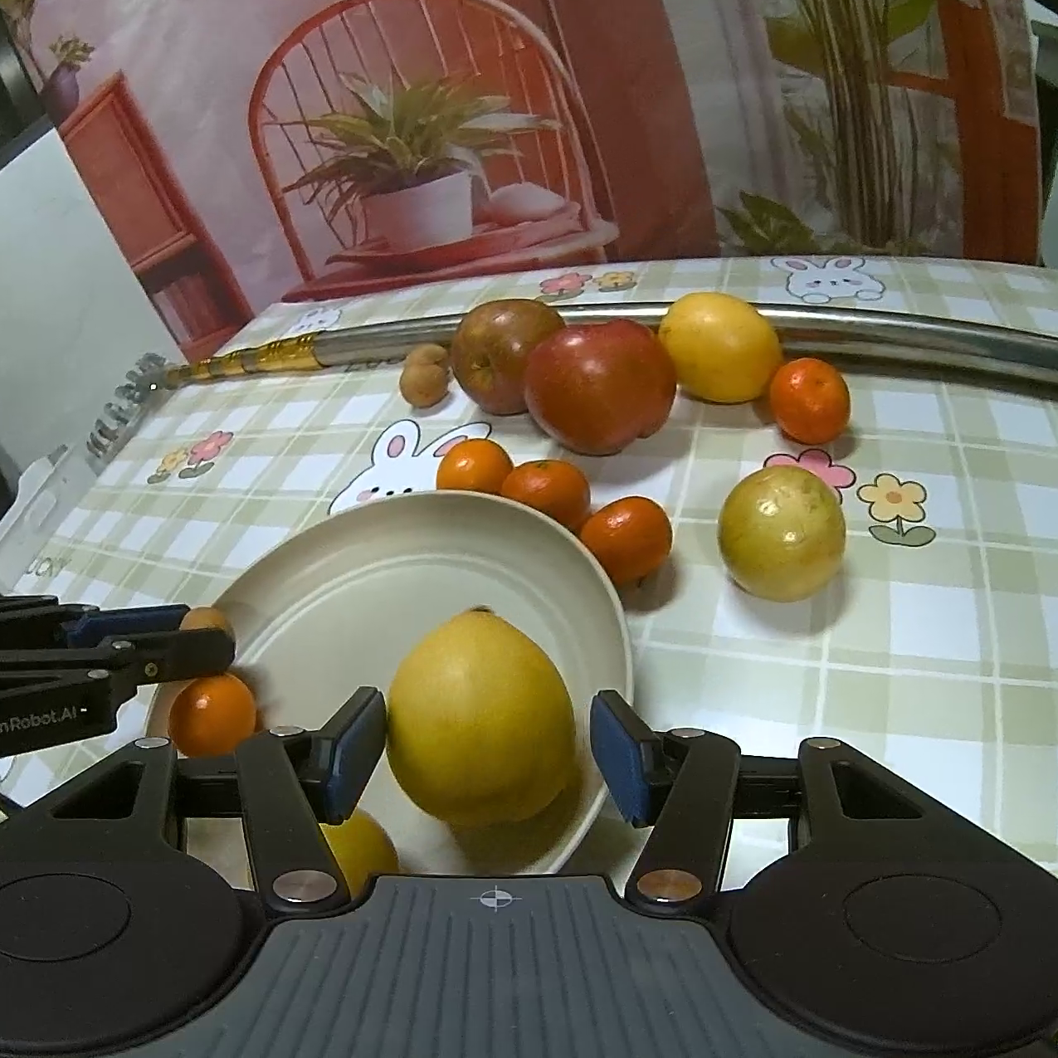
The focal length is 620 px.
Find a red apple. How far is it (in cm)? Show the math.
Location: (602, 385)
Endpoints: (570, 326), (630, 442)
Apparent size = √((630 - 570)² + (442 - 326)²) = 131 px
True size ≈ 5.9 cm
Depth = focal length × true size / apparent size = 620 × 5.9 / 131 = 27.9 cm
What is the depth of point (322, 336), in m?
0.454
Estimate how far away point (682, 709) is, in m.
0.196
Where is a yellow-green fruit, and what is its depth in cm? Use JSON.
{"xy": [782, 524], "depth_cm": 18.9}
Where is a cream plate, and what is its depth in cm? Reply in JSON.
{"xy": [325, 617], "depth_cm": 26.6}
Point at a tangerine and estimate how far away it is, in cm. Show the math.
Location: (630, 535)
Endpoints: (607, 505), (655, 568)
Apparent size = √((655 - 607)² + (568 - 505)²) = 79 px
True size ≈ 2.8 cm
Depth = focal length × true size / apparent size = 620 × 2.8 / 79 = 22.0 cm
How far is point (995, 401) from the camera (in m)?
0.232
